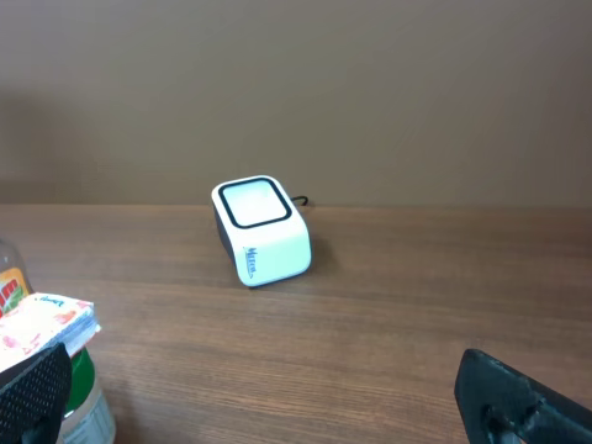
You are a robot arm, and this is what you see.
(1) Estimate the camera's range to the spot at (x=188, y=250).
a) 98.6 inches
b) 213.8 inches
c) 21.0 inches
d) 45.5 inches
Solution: c) 21.0 inches
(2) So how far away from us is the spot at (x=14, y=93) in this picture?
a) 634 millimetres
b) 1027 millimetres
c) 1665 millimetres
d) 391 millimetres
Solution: a) 634 millimetres
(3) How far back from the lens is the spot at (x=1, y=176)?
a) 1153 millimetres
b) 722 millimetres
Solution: b) 722 millimetres
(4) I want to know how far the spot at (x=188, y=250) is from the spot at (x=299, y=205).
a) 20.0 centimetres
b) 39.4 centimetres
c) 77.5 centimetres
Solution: a) 20.0 centimetres
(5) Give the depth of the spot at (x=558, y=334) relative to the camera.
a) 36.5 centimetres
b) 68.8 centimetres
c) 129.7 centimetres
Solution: a) 36.5 centimetres
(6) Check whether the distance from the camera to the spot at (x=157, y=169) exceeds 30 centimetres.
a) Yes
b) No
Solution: a) Yes
